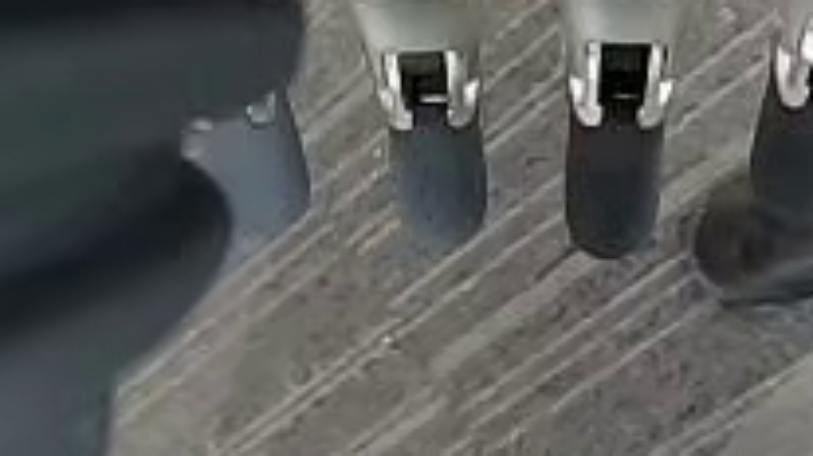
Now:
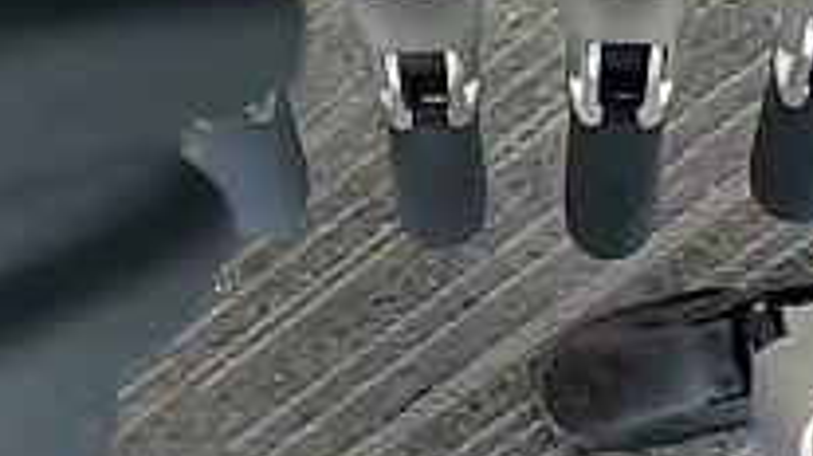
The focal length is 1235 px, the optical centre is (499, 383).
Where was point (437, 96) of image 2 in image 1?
on the gripper
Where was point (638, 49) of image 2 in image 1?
on the gripper
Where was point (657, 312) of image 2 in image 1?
hidden
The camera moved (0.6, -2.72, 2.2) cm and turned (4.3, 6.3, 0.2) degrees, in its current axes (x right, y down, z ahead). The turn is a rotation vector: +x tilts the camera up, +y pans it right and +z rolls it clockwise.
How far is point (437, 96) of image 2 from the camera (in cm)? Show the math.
In image 1: it moves with the camera, so can't triangulate
Depth: about 17.4 cm
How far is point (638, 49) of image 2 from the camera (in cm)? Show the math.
In image 1: it moves with the camera, so can't triangulate
Depth: about 18.3 cm
